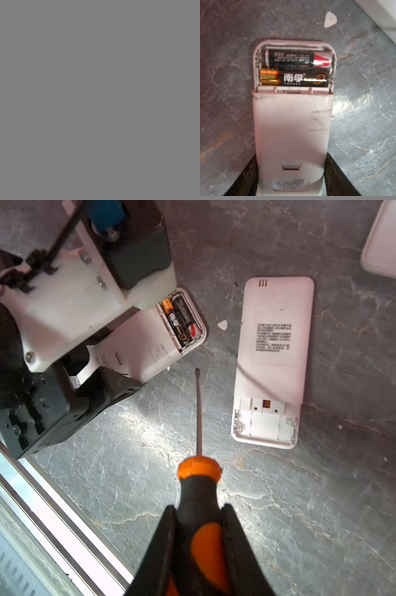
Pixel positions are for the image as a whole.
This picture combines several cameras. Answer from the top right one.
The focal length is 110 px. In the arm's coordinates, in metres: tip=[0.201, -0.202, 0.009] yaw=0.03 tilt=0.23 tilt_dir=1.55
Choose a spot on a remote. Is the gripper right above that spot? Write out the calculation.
Remote: pixel (291, 127)
Going straight down, the gripper lands at: (289, 161)
Gap right in the image ~ 0.001 m
Gap up in the image ~ 0.037 m
Image right, in the arm's axes = (cos(yaw), sin(yaw)) = (cos(0.03), sin(0.03)) = (1.000, 0.030)
Image up, in the arm's axes = (-sin(yaw), cos(yaw)) = (-0.030, 1.000)
Move = gap right * image right + gap up * image up = 0.001 * (1.000, 0.030) + 0.037 * (-0.030, 1.000) = (0.000, 0.037) m
Target = tip + move = (0.201, -0.202) + (0.000, 0.037) = (0.201, -0.165) m
Distance to move = sqrt(0.000**2 + 0.037**2) = 0.037 m
Lined up (within 0.02 m)? 0.037 >= 0.02, so no
